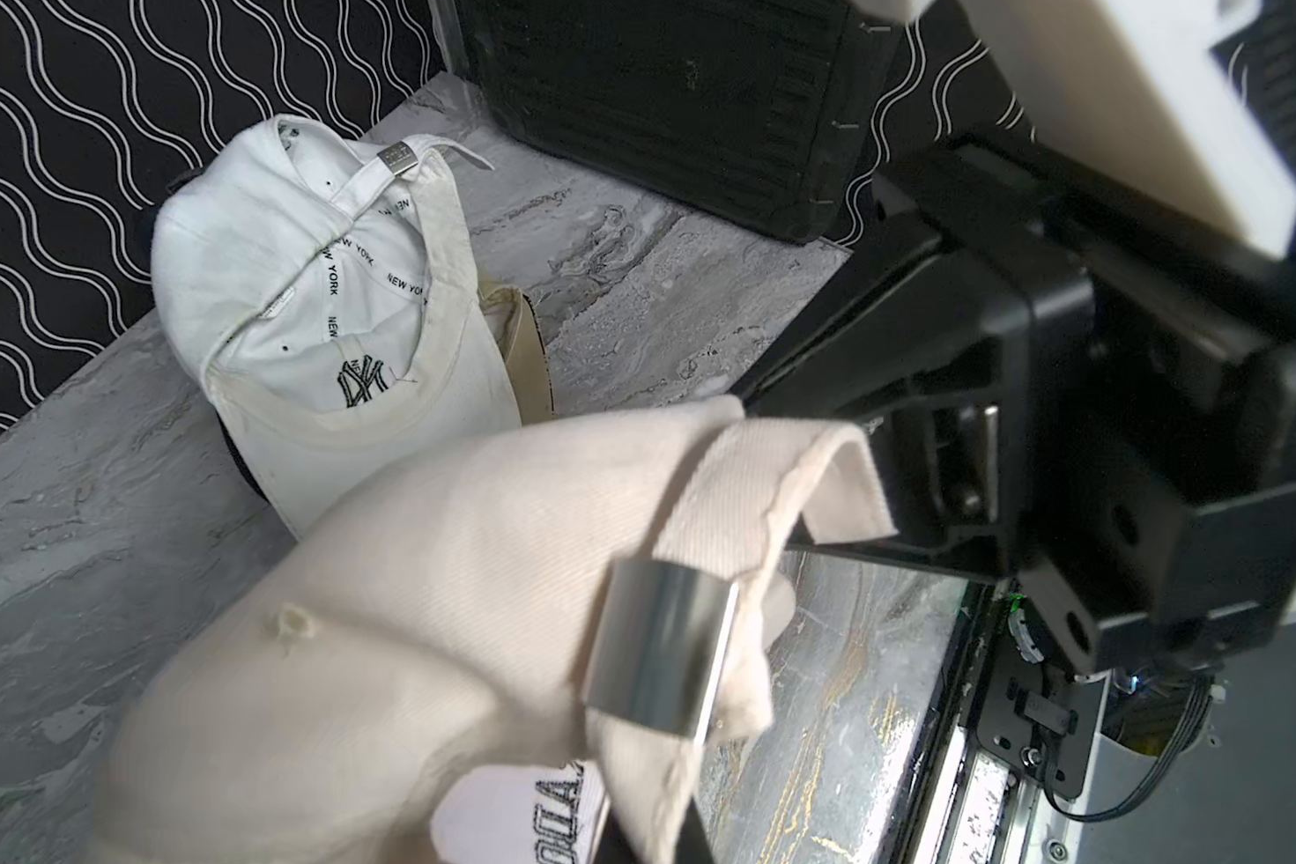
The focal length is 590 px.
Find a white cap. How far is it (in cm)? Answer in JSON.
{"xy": [315, 272], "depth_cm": 35.6}
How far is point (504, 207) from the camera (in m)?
0.586
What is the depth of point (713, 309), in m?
0.542
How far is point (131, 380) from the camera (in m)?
0.483
